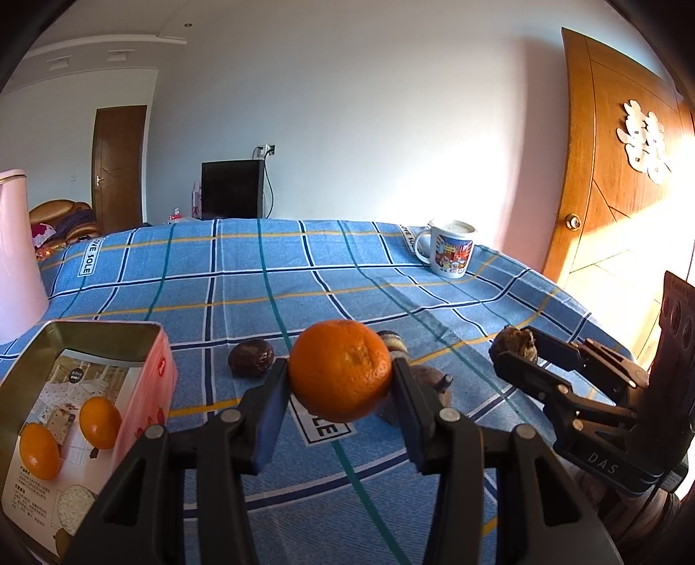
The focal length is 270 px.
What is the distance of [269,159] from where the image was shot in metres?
1.575

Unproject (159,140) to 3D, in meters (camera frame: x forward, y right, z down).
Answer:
(2.500, -2.450, -2.132)

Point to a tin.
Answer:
(108, 343)

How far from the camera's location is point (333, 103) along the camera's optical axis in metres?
1.201

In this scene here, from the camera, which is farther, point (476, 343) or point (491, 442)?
point (476, 343)

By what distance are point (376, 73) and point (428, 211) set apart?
80.8 centimetres

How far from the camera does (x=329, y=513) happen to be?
4.35 inches

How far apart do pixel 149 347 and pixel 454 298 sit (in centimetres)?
39.4

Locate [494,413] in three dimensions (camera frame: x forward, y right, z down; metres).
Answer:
(0.183, 0.132, 0.098)

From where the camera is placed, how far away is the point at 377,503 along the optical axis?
119mm

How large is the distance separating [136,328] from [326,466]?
175 mm

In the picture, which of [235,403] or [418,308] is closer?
[235,403]

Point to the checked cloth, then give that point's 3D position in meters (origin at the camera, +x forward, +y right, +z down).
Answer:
(260, 283), at (0.358, -0.111, -0.020)

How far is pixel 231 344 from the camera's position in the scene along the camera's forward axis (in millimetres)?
232

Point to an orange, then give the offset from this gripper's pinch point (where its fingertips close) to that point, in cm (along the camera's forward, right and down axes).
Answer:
(340, 376), offset (-3.4, 0.0, -0.5)

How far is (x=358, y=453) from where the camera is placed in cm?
15.1

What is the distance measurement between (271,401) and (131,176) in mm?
4586

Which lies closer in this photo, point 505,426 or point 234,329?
point 505,426

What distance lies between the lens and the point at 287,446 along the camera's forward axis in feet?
0.491

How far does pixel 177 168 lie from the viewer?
2.338 meters
